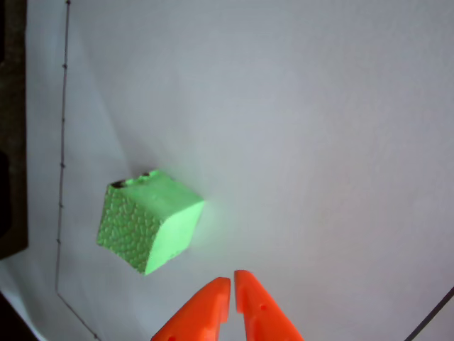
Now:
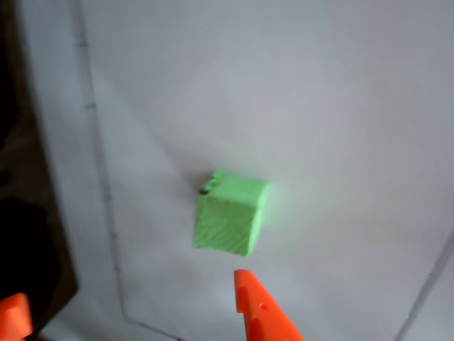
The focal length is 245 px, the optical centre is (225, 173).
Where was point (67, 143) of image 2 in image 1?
[41, 99]
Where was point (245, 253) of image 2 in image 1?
[142, 271]
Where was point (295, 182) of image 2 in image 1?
[231, 207]
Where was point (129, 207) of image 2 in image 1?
[79, 182]
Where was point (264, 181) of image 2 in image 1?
[201, 195]
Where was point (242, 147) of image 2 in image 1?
[187, 150]
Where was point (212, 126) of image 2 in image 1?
[163, 119]
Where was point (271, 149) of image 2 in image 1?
[213, 162]
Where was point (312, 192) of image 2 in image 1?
[245, 224]
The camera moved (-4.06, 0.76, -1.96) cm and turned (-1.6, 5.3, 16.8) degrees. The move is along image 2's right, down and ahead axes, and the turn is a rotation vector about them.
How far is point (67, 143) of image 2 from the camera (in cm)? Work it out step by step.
Match in image 1: (41, 99)
Lens distortion: small
With the camera's turn undone = (41, 99) rotated by (1.6, -5.3, -16.8) degrees = (-15, 150)
Disparity in x = -15 - 67 = -82 px
Pixels from centre = -15 - 225 = -240 px
Depth = (focal length * move right - pixels from centre * move ahead) / disparity = (245 * (-4.06) - (-240) * (-1.96)) / (-82) = (-994.7 - 470.4) / (-82) = -1465.1 / (-82) = 17.9 cm
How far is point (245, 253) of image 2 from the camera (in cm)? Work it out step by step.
Match in image 1: (142, 271)
Lens distortion: small
With the camera's turn undone = (142, 271) rotated by (1.6, -5.3, -16.8) degrees = (149, 289)
Disparity in x = 149 - 245 = -96 px
Pixels from centre = 149 - 225 = -76 px
Depth = (focal length * move right - pixels from centre * move ahead) / disparity = (245 * (-4.06) - (-76) * (-1.96)) / (-96) = (-994.7 - 148.96) / (-96) = -1143.66 / (-96) = 11.9 cm
